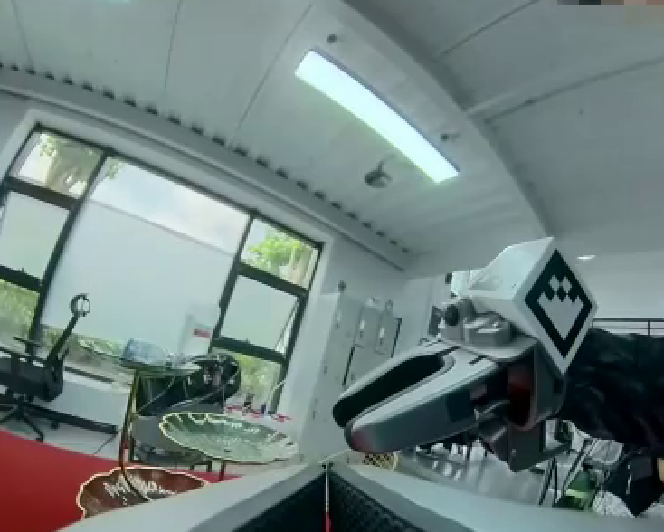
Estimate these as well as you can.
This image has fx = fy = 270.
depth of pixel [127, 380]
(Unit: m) 2.16 metres.
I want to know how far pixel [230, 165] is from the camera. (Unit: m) 2.67 metres.
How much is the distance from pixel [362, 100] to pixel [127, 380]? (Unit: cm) 306 centimetres.
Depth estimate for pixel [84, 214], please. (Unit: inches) 87 inches.
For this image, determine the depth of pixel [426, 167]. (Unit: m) 1.84 metres.
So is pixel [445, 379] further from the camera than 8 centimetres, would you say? Yes.
